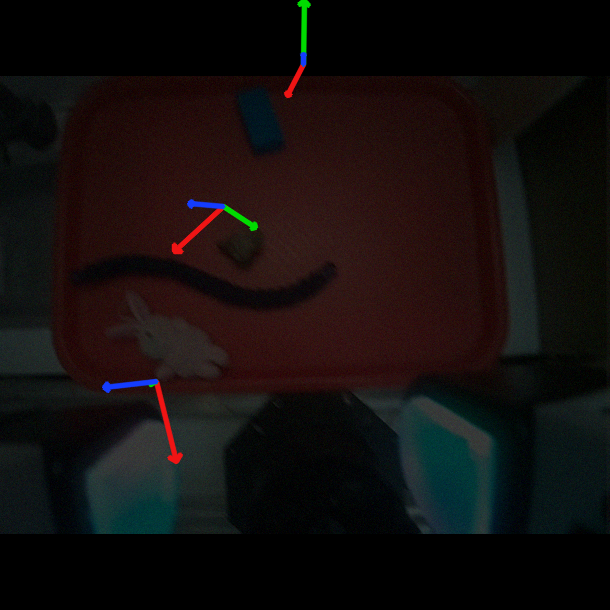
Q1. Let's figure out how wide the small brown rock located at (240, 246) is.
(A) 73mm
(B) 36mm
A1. B

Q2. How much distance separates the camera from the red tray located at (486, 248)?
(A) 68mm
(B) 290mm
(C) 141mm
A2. B

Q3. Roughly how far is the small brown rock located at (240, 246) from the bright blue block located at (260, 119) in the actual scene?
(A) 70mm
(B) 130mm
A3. B

